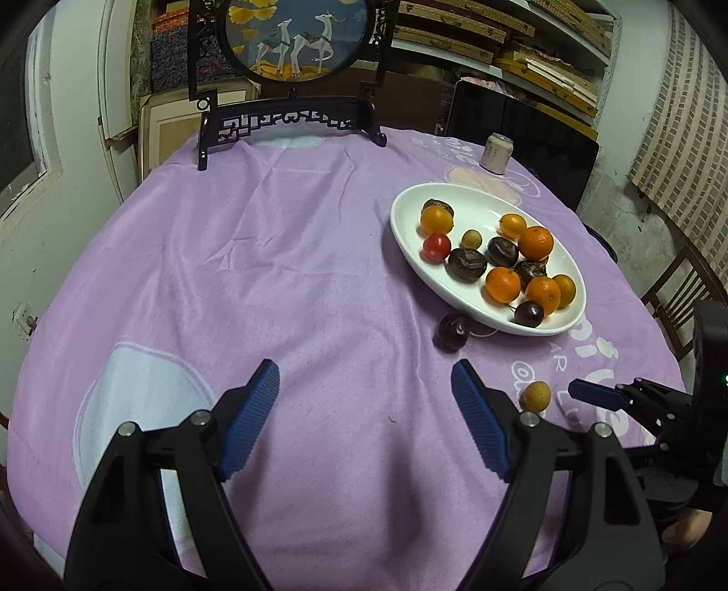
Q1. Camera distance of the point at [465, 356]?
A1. 21.7 centimeters

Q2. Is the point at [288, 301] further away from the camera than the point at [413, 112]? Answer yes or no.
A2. No

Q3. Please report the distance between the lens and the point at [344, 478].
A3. 14.0 centimeters

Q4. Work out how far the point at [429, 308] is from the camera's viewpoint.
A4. 24.5 centimeters

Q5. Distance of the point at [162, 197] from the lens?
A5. 31.4 centimeters

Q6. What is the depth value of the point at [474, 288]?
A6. 26.5 centimeters

